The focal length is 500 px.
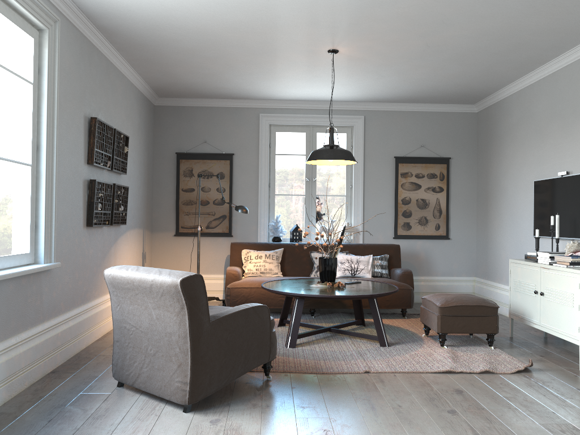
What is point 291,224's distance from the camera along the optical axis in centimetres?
694

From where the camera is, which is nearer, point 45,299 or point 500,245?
point 45,299

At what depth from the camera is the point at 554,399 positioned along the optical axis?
3158 mm

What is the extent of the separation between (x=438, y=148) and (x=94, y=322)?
194 inches

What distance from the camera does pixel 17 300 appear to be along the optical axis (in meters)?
3.20

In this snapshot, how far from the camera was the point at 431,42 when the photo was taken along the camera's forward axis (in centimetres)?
455

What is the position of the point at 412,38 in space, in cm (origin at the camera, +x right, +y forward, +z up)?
(108, 446, 156)

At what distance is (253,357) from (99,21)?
9.90 feet

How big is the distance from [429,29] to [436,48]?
0.49 meters

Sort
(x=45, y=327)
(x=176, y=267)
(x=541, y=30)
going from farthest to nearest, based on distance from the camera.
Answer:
(x=176, y=267) → (x=541, y=30) → (x=45, y=327)

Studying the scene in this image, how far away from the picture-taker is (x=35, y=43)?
348 centimetres

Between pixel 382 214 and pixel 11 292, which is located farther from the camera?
pixel 382 214

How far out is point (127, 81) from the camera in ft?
18.2

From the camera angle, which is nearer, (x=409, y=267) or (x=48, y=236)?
(x=48, y=236)

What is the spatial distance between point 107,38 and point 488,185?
4.90 m

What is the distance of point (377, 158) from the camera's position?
695 centimetres

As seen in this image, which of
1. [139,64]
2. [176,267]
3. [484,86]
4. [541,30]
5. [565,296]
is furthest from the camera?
[176,267]

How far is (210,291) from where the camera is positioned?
22.3ft

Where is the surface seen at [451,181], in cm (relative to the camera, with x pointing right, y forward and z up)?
(224, 699, 45)

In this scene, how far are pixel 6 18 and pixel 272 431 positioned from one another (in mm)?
2913

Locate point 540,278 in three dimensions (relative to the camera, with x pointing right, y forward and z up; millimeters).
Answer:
(2172, 4363, -562)

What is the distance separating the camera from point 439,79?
5.71m

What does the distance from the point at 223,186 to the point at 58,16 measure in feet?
11.1
